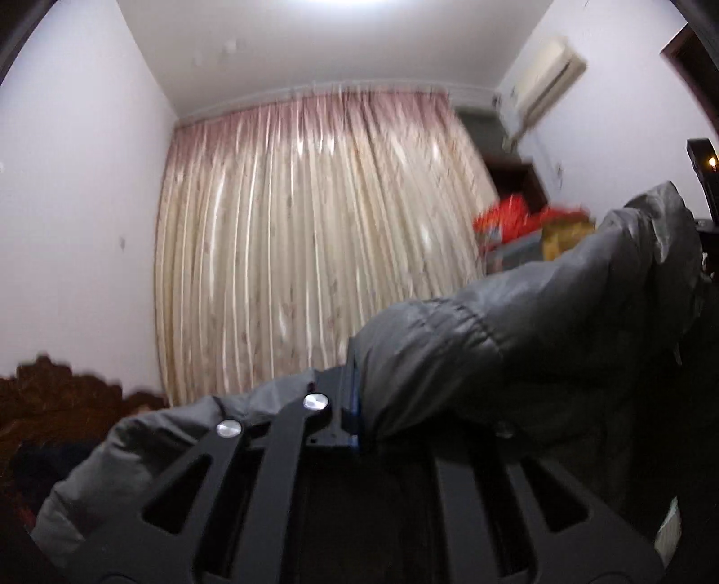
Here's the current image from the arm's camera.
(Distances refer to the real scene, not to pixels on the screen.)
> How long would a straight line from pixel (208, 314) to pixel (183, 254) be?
0.45 m
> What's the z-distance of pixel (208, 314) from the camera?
1.43 m
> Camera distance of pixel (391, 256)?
1.55 m
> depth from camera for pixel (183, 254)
1.49 m
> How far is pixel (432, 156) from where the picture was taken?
1.71 m
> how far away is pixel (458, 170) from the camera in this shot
1.70 m
